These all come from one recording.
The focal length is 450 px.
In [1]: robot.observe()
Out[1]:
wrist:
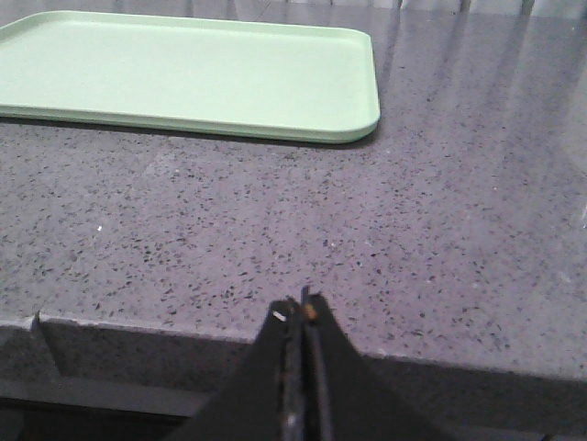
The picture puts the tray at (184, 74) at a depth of 397 mm.
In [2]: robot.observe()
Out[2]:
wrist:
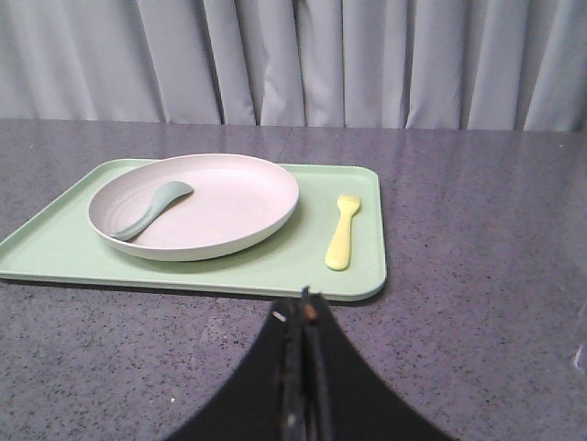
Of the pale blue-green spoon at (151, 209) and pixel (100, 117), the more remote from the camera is pixel (100, 117).
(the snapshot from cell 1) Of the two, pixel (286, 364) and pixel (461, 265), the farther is pixel (461, 265).
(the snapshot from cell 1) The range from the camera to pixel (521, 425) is 177 mm.
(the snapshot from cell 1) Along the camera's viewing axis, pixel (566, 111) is 366 mm out.
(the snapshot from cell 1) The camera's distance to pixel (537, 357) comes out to 169 mm.
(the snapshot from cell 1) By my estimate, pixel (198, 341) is 173 mm from the camera.
